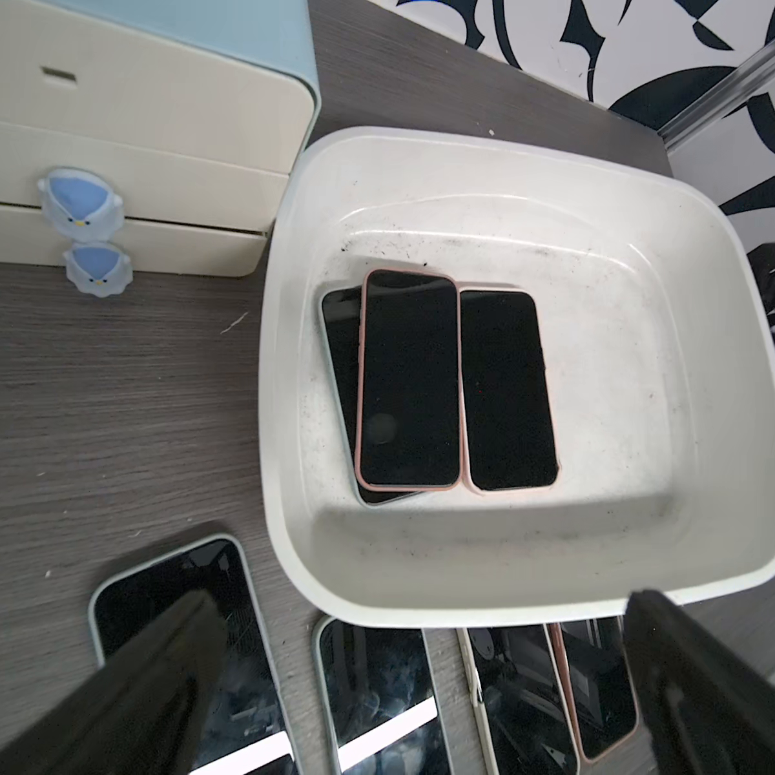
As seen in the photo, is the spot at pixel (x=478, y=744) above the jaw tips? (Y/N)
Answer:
N
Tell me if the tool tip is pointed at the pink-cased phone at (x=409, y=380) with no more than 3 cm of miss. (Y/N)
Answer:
N
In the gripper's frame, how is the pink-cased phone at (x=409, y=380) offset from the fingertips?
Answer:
left 0.2 cm, down 5.7 cm, forward 21.5 cm
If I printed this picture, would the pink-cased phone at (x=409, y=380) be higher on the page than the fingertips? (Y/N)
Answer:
Y
